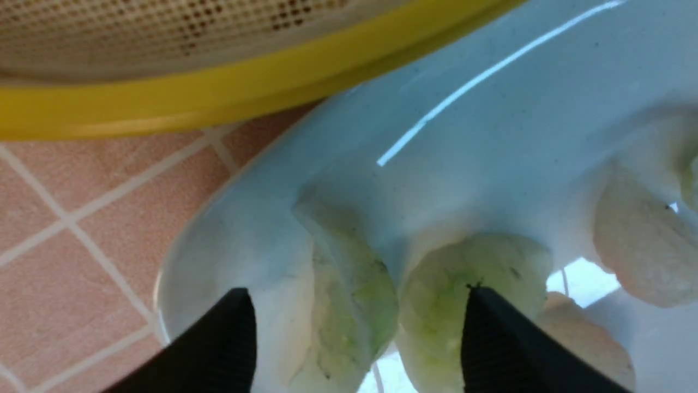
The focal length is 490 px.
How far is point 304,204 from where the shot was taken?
12.5 centimetres

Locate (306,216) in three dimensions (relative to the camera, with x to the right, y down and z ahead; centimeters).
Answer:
(-1.2, 0.4, 12.7)

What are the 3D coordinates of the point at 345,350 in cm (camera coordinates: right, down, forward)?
(-0.1, 3.6, 12.1)

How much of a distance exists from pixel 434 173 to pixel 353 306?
0.136 ft

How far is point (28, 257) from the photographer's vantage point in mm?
136

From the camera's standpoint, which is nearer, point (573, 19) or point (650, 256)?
point (573, 19)

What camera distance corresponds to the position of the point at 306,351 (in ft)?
0.470

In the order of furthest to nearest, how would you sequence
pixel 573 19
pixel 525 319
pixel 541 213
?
pixel 541 213, pixel 573 19, pixel 525 319

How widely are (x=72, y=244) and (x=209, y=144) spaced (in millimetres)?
48

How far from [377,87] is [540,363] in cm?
6.5

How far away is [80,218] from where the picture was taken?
134 millimetres

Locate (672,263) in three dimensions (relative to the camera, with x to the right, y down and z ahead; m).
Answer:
(0.092, 0.017, 0.142)

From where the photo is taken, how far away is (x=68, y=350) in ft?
0.480

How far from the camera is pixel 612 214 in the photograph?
0.141m

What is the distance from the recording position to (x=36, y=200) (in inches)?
5.16

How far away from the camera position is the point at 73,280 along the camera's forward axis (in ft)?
0.458

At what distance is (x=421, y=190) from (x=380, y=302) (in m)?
0.032

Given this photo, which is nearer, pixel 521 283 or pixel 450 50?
pixel 450 50

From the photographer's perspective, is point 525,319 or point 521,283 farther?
point 521,283

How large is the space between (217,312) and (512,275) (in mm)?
80

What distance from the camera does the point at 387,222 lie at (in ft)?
0.442

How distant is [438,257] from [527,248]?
2.6 centimetres

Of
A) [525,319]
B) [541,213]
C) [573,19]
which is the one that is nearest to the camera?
[525,319]
